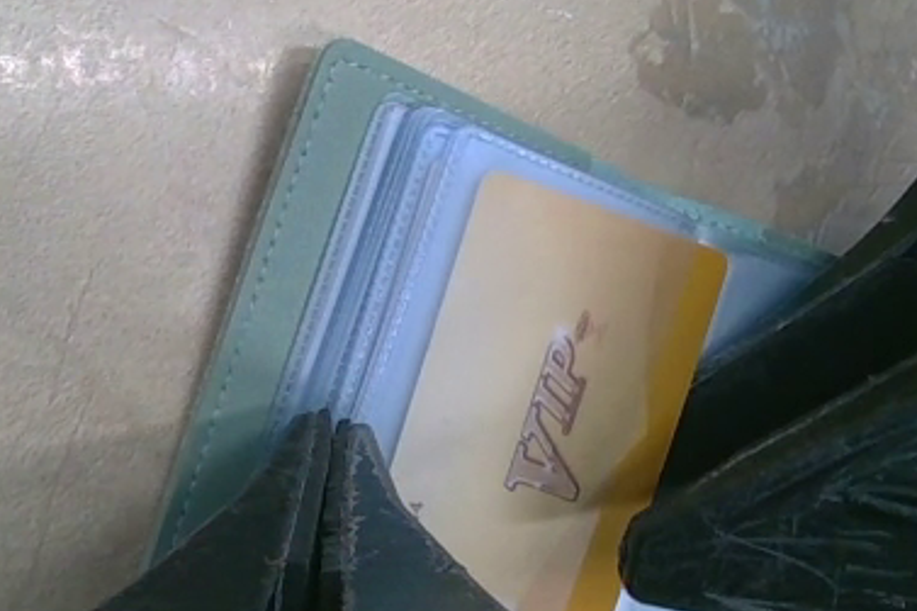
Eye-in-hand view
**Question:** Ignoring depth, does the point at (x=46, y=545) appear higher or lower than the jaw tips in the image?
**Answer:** lower

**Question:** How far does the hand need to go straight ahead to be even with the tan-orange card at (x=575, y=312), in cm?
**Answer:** 2.4 centimetres

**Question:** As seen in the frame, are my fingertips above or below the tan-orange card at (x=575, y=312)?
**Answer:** below

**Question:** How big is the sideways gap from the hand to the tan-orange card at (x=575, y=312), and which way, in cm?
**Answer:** right 4.1 centimetres

